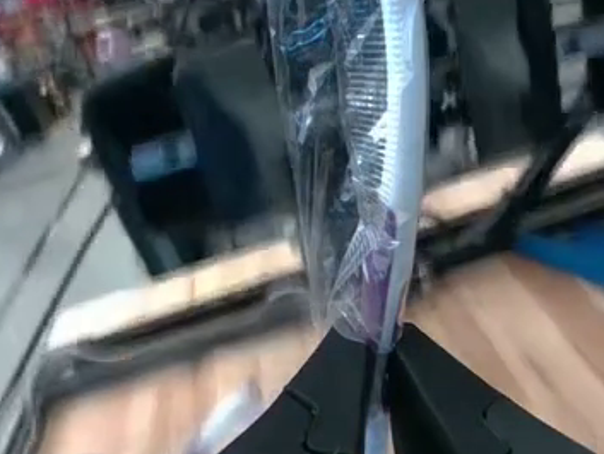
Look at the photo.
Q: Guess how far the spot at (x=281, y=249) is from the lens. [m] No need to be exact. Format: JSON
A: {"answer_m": 0.71}
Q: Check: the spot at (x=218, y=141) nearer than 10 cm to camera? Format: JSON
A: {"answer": false}
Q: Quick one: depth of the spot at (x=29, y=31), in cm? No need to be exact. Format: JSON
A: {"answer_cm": 525}
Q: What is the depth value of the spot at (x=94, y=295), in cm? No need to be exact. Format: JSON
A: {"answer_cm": 277}
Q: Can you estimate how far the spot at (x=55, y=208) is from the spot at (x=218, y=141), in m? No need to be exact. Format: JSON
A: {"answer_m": 4.27}
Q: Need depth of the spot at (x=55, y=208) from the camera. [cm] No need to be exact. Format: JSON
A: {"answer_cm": 408}
